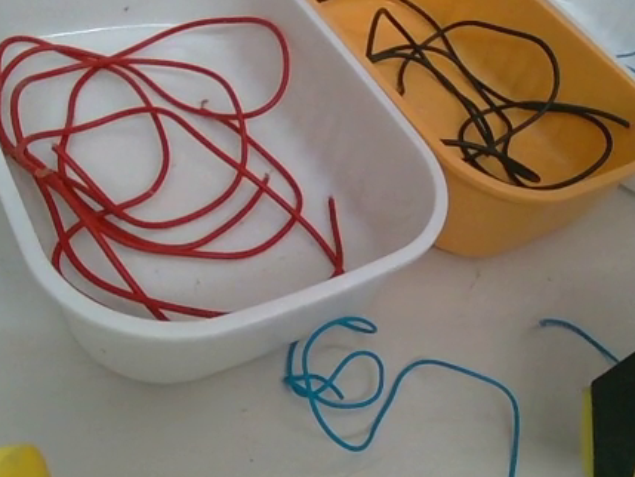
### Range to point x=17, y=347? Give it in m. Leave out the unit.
0.224

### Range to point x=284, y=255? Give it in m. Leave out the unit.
0.277

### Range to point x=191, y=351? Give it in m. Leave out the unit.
0.187

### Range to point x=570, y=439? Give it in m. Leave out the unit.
0.254

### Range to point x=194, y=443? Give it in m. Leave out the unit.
0.217

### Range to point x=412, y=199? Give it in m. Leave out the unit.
0.253

